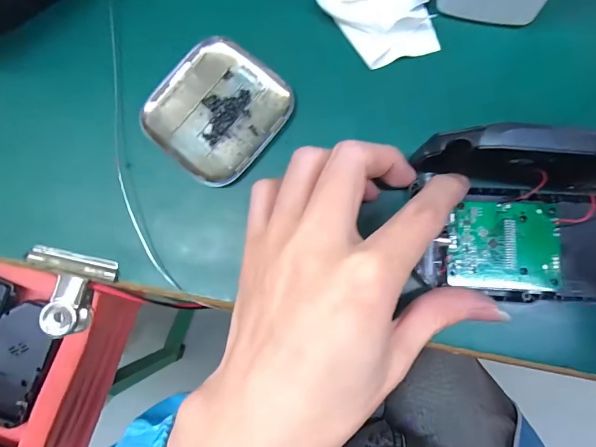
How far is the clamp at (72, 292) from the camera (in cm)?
21.2
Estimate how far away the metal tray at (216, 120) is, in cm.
21.3
